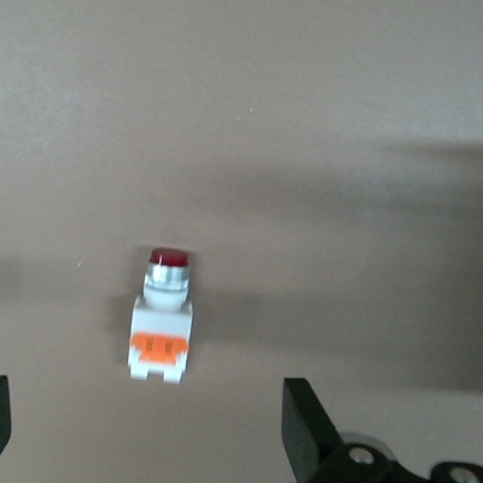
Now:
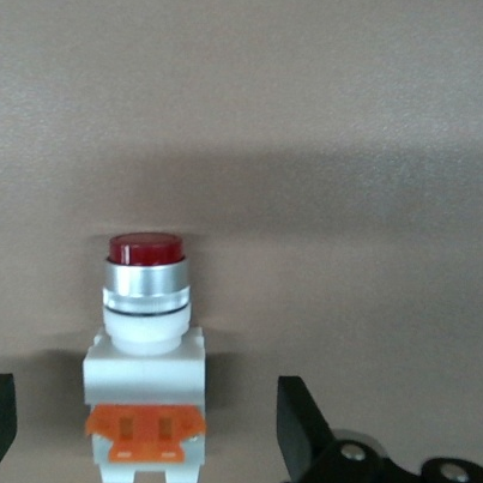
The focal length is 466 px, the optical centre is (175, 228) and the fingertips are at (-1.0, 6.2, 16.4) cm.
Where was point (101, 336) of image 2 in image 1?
[140, 299]
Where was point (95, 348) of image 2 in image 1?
[137, 304]
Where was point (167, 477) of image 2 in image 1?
[165, 375]
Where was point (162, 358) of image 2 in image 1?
[171, 313]
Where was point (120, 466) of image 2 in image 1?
[142, 365]
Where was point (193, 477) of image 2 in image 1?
[178, 375]
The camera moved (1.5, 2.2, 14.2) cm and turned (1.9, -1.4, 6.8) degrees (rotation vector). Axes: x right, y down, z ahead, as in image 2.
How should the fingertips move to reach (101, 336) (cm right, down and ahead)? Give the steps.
Same point in image 1: (140, 299)
Lens distortion: small
With the camera's turn undone = (140, 299) rotated by (-1.9, 1.4, -6.8) degrees = (161, 318)
Disparity in x = 161 − 101 = 60 px
Pixels from centre = 161 − 175 = -14 px
Depth = (focal length × move right − pixels from centre × move ahead) ÷ disparity = (466 × 1.5 − (-14) × 14.2) ÷ 60 = (699 − (-198.8)) ÷ 60 = 897.8 ÷ 60 = 15.0 cm
Right of the camera = (x − centre x) × depth ÷ focal length = (101 − 175) × 15.0 ÷ 466 = -2.4 cm
Down from the camera = (y − centre y) × depth ÷ focal length = (336 − 228) × 15.0 ÷ 466 = 3.5 cm
From the fingertips = (right, down, depth) − fingertips = (-2.4, 3.5, 15.0) − (-1.0, 6.2, 16.4) = (-1.4, -2.7, -1.4) cm
Is that point where the fingertips would close? no
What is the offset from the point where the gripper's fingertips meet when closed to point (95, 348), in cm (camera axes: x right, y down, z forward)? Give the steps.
Same point in image 1: (137, 304)
Lens distortion: small
With the camera's turn undone = (137, 304) rotated by (-1.9, 1.4, -6.8) degrees = (158, 323)
Disparity in x = 158 − 95 = 63 px
Pixels from centre = 158 − 175 = -17 px
Depth = (focal length × move right − pixels from centre × move ahead) ÷ disparity = (466 × 1.5 − (-17) × 14.2) ÷ 63 = (699 − (-241.4)) ÷ 63 = 940.4 ÷ 63 = 14.9 cm
Right of the camera = (x − centre x) × depth ÷ focal length = (95 − 175) × 14.9 ÷ 466 = -2.6 cm
Down from the camera = (y − centre y) × depth ÷ focal length = (348 − 228) × 14.9 ÷ 466 = 3.8 cm
From the fingertips = (right, down, depth) − fingertips = (-2.6, 3.8, 14.9) − (-1.0, 6.2, 16.4) = (-1.6, -2.4, -1.5) cm
Is that point where the fingertips would close? no
